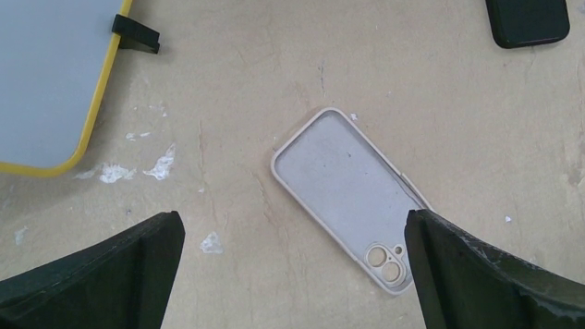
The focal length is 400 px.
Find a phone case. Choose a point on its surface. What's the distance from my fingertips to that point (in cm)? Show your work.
Where the fingertips would meet: at (295, 219), depth ≈ 14.8 cm
Phone case: at (334, 170), depth ≈ 32.3 cm
Ahead = object depth - fingertip depth = 32.3 - 14.8 = 17.5 cm
Right of the fingertips ≈ 2.2 cm
Down from the fingertips ≈ -1.0 cm
Total distance = √(ahead² + right² + down²) = √(17.5² + 2.2² + (-1.0)²) = 17.7 cm
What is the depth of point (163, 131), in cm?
30.2
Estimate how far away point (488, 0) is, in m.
0.359
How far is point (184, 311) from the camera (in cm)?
29.4
